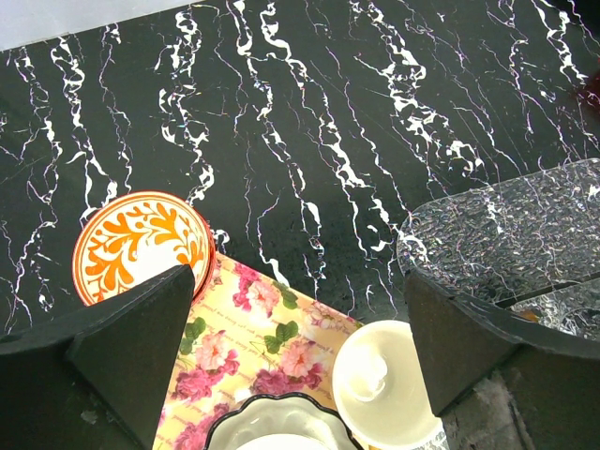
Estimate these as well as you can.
Checking: how far is the spot at pixel [466, 356] from my camera right now, in centimeters? Return JSON. Answer: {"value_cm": 9.5}
Checking: how far is the spot at pixel [436, 399] from my camera right now, in centimeters? Return JSON. Answer: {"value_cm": 11.4}
Checking: how far is the spot at pixel [74, 119] from my camera right now, in centimeters? Return JSON. Answer: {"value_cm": 43.5}
Checking: how far is the spot at pixel [530, 177] from my camera right now, in centimeters? Return JSON. Answer: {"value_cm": 40.2}
